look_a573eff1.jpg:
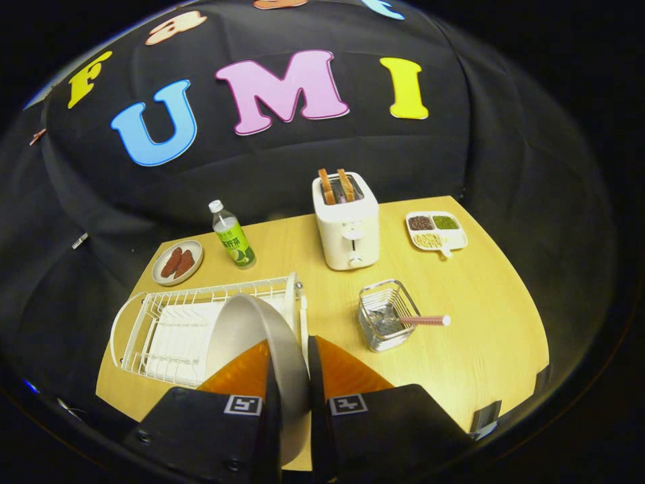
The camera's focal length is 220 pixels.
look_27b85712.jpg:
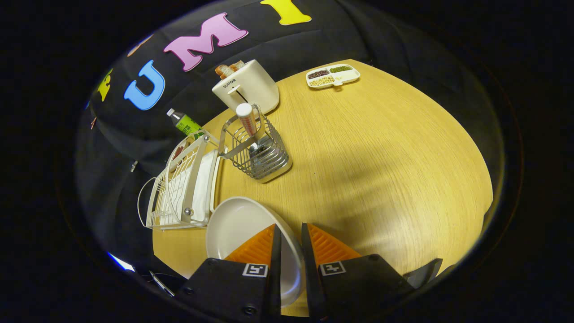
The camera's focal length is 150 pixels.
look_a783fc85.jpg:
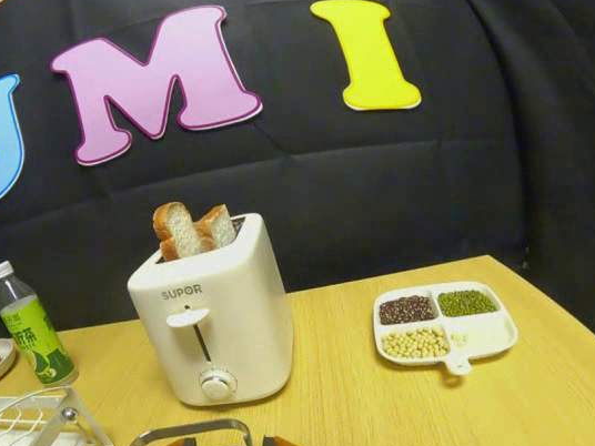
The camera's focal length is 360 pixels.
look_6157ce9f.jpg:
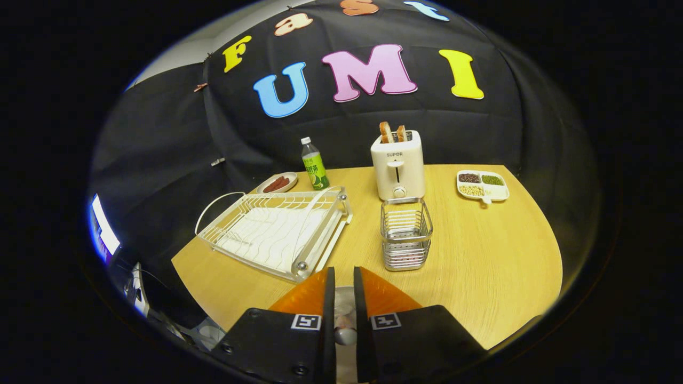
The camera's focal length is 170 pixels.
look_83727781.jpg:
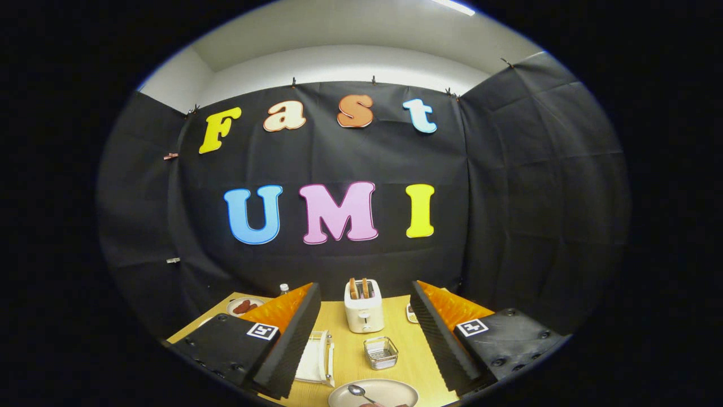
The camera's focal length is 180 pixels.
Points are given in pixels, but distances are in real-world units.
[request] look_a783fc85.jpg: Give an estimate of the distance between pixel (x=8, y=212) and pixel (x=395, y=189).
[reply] 757 millimeters
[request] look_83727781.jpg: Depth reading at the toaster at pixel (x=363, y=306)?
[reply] 496 millimeters
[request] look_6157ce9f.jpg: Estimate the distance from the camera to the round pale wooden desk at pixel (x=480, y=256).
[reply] 220 millimeters
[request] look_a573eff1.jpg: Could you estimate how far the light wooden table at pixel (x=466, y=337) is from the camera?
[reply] 300 millimeters
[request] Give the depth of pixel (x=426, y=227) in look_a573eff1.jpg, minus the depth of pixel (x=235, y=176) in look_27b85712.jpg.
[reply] 243 millimeters
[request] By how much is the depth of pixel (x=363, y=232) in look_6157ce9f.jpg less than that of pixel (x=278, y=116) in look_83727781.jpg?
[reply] 415 millimeters
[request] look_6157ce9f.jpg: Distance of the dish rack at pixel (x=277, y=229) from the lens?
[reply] 448 millimeters
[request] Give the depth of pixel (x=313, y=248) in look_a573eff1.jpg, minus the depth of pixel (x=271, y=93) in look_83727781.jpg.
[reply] -196 millimeters
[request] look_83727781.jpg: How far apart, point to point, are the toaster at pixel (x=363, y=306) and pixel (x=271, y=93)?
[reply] 1291 millimeters
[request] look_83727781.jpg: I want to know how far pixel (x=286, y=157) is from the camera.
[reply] 794 millimeters
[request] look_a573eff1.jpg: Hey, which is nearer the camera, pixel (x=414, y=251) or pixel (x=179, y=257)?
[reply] Pixel (x=414, y=251)
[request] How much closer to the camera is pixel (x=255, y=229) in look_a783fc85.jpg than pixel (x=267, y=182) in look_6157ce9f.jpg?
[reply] 396 millimeters
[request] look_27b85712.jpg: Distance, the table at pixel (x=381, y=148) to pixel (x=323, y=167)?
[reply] 93 millimeters
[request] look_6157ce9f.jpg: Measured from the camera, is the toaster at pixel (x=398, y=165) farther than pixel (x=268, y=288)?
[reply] Yes
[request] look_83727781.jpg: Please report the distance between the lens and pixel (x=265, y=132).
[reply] 771 millimeters
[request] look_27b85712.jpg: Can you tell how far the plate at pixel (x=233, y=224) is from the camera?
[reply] 209 millimeters
